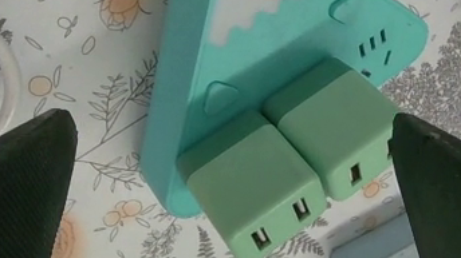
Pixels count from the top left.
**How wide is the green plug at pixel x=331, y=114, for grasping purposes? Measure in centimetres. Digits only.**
3.9

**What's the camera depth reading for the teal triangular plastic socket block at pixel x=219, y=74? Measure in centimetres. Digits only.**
20.2

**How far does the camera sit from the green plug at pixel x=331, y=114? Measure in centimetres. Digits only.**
20.2

